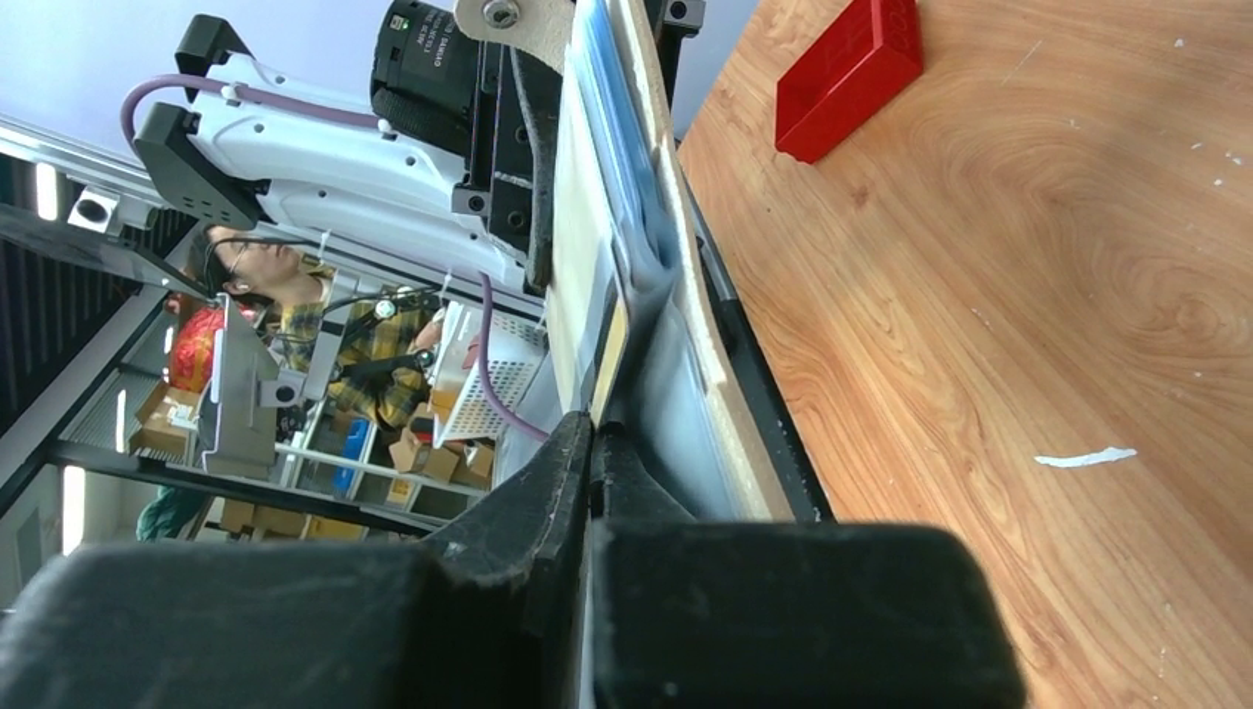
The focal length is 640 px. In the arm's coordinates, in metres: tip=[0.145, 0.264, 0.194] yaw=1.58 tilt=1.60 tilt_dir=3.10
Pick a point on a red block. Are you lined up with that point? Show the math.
Red block: at (859, 65)
Going straight down, the gripper lands at: (1078, 579)
Offset right in the picture ≈ 0.039 m (measured parallel to the ground, though from here the point appears left of the landing spot)
Offset up in the picture ≈ 0.287 m
Picture right, in the arm's axes = (cos(yaw), sin(yaw)) = (cos(1.58), sin(1.58)) = (-0.009, 1.000)
Picture up, in the arm's axes = (-sin(yaw), cos(yaw)) = (-1.000, -0.009)
Move = offset right × picture right + offset up × picture up = 0.039 × (-0.009, 1.000) + 0.287 × (-1.000, -0.009) = (-0.287, 0.036) m
Target = tip + move = (0.145, 0.264) + (-0.287, 0.036) = (-0.142, 0.300) m
Length of the move = √((-0.287)² + 0.036²) = 0.289 m
Lined up (within 0.02 m)? 0.289 ≥ 0.02, so no
